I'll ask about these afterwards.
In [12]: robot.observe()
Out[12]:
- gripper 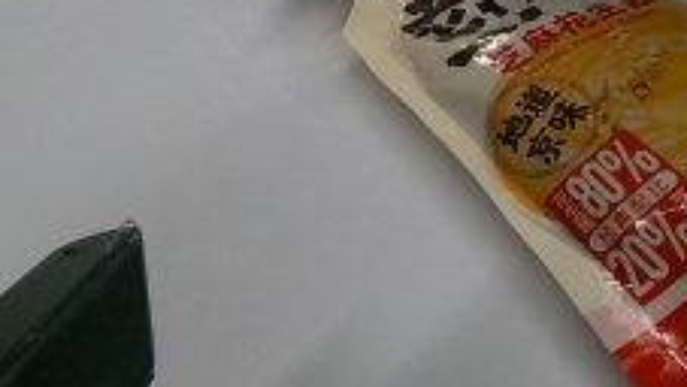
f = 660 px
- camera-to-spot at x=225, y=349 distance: 13.9 cm
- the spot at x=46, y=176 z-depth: 17.1 cm
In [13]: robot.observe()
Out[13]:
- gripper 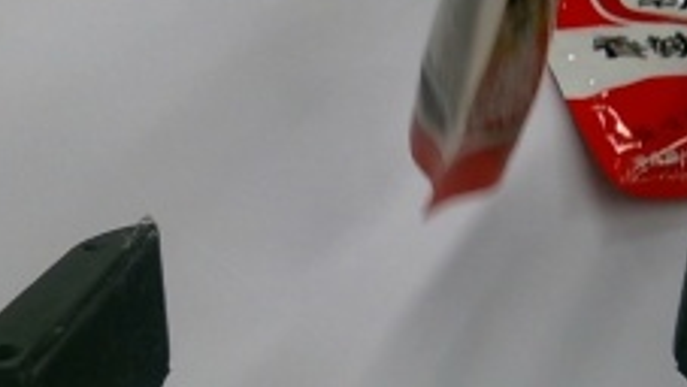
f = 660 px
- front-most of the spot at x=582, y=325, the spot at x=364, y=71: The spot at x=582, y=325
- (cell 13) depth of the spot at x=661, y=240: 25.5 cm
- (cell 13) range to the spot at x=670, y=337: 22.9 cm
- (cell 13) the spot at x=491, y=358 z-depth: 22.6 cm
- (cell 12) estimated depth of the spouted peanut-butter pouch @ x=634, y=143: 13.3 cm
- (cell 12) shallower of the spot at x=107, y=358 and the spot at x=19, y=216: The spot at x=107, y=358
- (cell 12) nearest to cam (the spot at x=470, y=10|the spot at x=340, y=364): The spot at x=340, y=364
